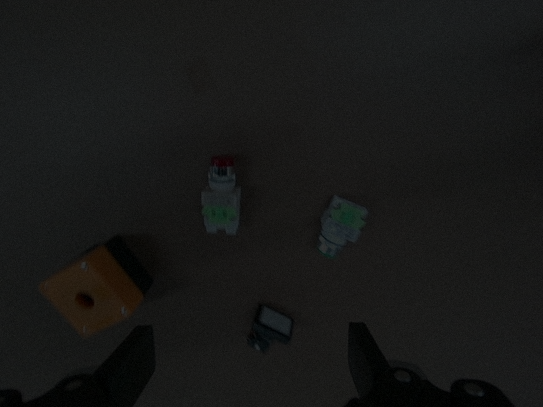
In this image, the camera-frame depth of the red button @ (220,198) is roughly three hundred thirty-six millimetres.
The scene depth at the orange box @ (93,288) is three hundred forty-three millimetres.
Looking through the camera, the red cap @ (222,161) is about three hundred twenty-eight millimetres away.
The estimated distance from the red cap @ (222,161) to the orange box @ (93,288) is one hundred ninety-one millimetres.
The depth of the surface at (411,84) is three hundred eleven millimetres.
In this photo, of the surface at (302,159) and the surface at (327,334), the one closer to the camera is the surface at (302,159).
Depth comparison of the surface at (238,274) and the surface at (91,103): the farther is the surface at (238,274).
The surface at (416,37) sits two hundred ninety-six millimetres from the camera.
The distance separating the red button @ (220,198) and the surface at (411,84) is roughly two hundred seventeen millimetres.
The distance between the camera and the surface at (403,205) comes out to three hundred fifty-three millimetres.
